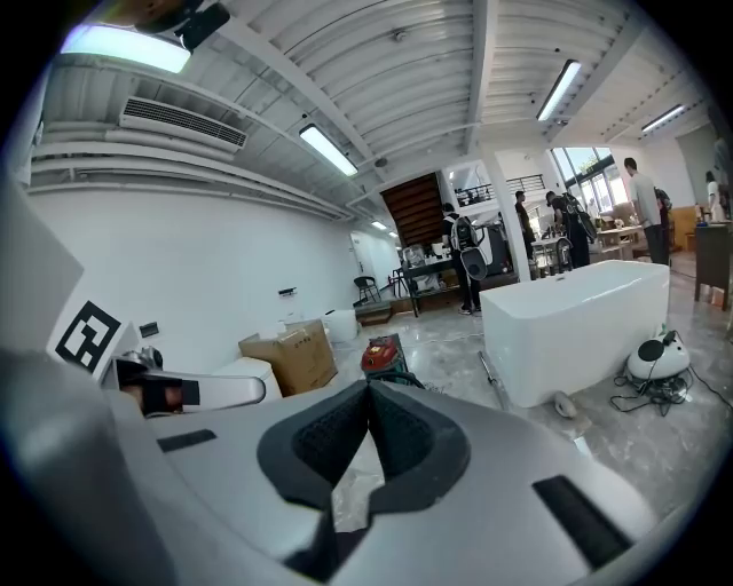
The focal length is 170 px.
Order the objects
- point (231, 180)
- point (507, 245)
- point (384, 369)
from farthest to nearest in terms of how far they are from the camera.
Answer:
point (507, 245) → point (231, 180) → point (384, 369)

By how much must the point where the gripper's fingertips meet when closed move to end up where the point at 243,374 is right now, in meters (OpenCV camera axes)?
(-0.987, 0.577, 1.020)

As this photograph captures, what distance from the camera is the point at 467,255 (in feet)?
6.953

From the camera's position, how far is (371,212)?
4440mm

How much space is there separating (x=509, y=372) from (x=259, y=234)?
3072 mm

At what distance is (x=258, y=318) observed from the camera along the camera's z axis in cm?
194.8

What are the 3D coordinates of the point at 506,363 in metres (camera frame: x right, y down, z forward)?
(0.852, 0.424, 0.872)

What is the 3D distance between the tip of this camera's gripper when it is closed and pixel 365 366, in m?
1.103

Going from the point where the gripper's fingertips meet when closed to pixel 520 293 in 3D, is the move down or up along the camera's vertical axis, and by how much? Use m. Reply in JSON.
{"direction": "up", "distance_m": 0.064}

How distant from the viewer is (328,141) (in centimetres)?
153.5

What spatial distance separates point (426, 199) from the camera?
3.765 meters

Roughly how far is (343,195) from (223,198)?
240.9 centimetres

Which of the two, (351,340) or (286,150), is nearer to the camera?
(286,150)

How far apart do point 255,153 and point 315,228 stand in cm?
186.9

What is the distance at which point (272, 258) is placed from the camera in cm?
232.3

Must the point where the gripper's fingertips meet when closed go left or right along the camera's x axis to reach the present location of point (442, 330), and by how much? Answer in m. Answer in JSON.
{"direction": "right", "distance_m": 0.965}

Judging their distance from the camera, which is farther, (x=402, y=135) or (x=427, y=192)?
(x=427, y=192)

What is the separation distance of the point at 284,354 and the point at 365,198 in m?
3.853

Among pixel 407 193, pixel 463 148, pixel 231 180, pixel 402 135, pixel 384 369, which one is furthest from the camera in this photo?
pixel 407 193

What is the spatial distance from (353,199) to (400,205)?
46.45 inches

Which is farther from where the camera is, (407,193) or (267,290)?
(407,193)

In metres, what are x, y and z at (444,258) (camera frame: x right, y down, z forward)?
(1.380, -0.678, 2.990)

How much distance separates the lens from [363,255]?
5389mm

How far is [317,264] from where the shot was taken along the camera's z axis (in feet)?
10.754

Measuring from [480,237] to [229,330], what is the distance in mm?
4447

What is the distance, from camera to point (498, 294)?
1.092 metres

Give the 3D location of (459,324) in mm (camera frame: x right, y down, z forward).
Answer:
(1212, 393, 2159)
